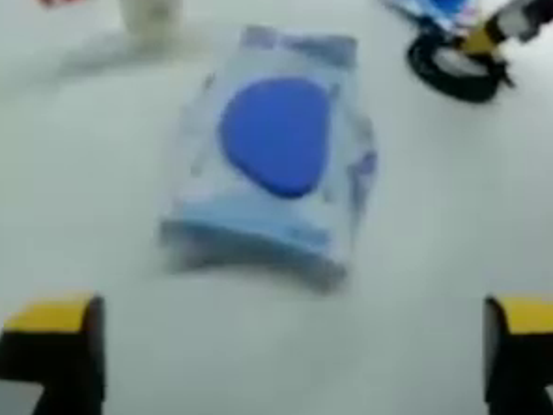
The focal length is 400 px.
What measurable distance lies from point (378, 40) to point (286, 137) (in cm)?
19.2

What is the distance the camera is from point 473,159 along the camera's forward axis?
11.39 inches

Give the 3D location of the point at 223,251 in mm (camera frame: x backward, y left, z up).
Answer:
(-224, 30, -25)

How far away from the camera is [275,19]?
0.372 metres

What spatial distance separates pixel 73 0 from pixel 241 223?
21.4cm

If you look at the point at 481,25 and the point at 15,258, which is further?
the point at 481,25

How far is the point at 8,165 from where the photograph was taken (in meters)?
0.233

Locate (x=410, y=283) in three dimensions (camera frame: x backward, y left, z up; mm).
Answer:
(-225, -78, -47)

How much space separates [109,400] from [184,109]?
0.628 ft

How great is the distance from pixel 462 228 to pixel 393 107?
12.1 cm

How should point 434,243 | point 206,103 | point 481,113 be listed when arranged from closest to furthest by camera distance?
point 434,243 < point 206,103 < point 481,113

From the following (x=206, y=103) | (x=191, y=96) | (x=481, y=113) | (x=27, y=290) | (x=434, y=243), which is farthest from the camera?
(x=481, y=113)

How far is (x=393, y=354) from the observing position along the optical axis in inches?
7.85

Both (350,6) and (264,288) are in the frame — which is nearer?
(264,288)

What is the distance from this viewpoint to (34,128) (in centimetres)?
25.5

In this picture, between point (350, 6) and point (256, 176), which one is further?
point (350, 6)

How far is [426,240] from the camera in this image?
0.242 m

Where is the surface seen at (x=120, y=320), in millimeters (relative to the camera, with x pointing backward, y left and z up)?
(-193, 81, -62)

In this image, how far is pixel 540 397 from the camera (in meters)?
0.062

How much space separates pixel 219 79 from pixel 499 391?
26.9 cm

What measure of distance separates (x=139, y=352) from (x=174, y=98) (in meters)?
0.189

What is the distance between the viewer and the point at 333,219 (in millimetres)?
233

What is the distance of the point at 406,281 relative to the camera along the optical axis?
8.88 inches
